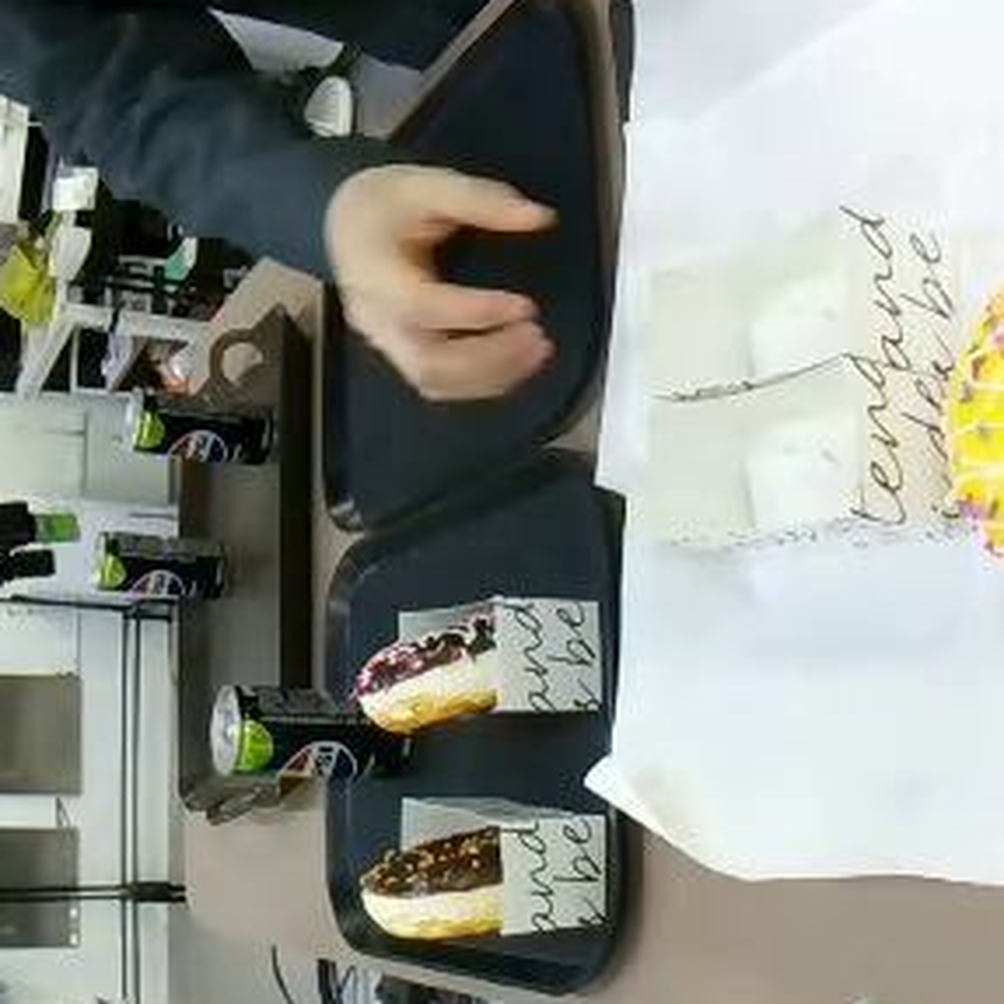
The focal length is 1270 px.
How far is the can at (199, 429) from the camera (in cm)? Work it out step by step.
Actual size ≈ 11.6 cm
Edges: (127, 420), (269, 439)
Size in pixels = √((269 − 127)² + (439 − 420)²) = 143 px
Depth = focal length × actual size ÷ size in pixels = 1270 × 11.6 ÷ 143 = 103.0 cm
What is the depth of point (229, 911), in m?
1.08
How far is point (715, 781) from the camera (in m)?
0.47
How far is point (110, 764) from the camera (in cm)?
479.9
